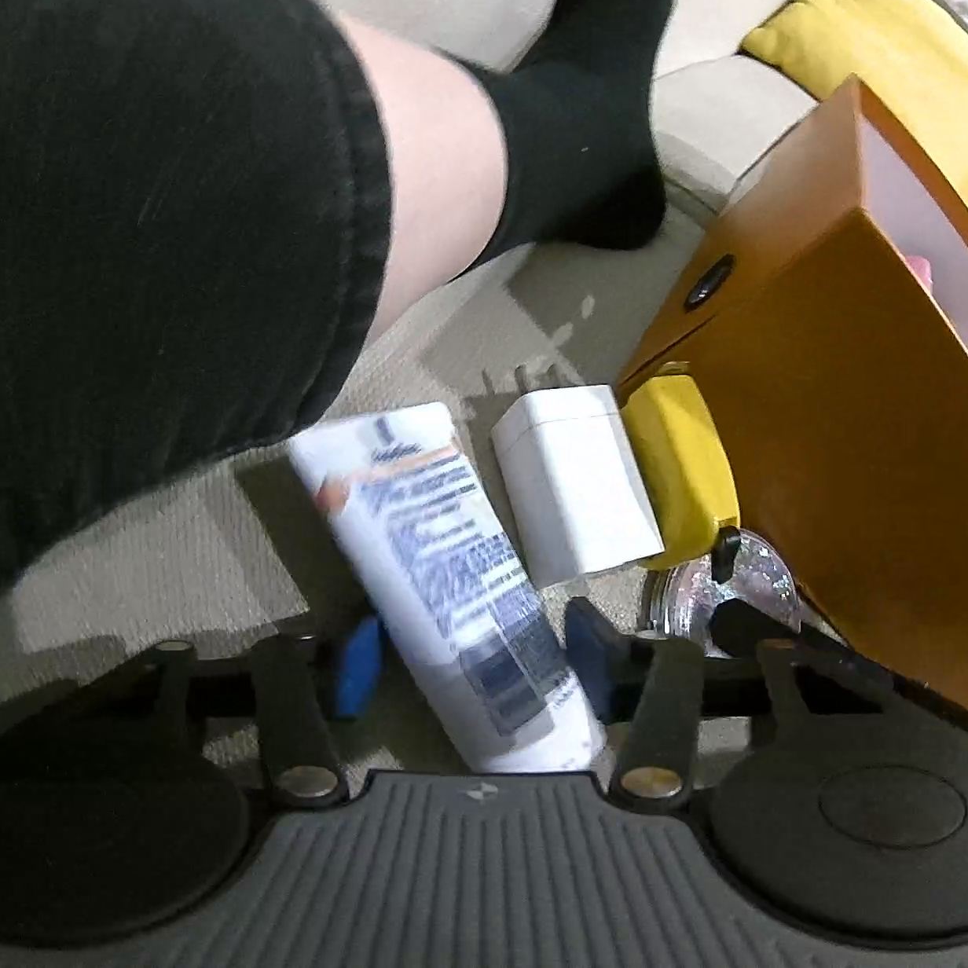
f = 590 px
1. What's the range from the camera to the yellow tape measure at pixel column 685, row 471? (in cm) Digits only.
15.3
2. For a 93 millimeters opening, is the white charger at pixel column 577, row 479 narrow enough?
Yes
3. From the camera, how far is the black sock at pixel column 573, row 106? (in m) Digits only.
0.205
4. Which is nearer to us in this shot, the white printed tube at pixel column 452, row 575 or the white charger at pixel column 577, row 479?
white printed tube
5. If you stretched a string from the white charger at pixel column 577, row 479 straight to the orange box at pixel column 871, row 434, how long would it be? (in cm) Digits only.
8.9
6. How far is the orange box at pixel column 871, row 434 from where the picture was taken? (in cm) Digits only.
14.2
